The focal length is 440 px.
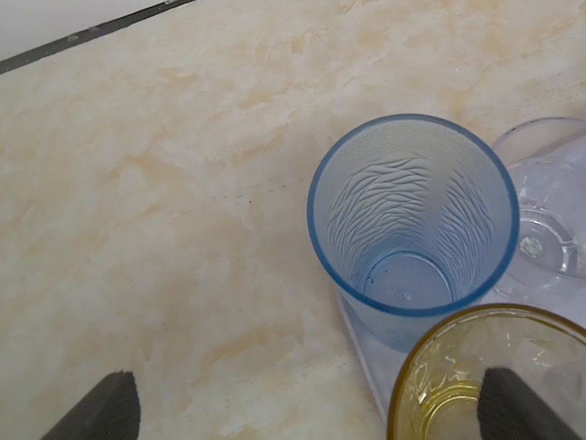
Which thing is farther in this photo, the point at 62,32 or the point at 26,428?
the point at 62,32

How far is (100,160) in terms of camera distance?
0.41 meters

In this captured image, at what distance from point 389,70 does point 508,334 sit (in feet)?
0.91

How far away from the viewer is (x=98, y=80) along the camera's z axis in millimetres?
455

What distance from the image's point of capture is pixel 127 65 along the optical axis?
45.6cm

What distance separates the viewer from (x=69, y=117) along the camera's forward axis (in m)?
0.44

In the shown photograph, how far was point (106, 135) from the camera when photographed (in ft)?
1.38

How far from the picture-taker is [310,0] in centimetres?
43.2

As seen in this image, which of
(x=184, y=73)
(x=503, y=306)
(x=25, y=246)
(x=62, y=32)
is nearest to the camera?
(x=503, y=306)

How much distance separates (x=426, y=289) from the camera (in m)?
0.29

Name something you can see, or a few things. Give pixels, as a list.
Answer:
- amber glass (435, 420)
- blue-grey glass (412, 217)

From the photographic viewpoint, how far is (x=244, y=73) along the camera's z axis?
0.41m

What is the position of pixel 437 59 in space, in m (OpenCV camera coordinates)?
(0.130, -0.134, 0.370)

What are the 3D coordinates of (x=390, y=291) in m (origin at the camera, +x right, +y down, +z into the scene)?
(0.065, 0.042, 0.299)

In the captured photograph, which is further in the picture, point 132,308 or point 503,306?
point 132,308

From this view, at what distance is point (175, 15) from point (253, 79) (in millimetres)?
144

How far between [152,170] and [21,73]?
0.24 m

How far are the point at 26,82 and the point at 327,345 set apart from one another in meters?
0.43
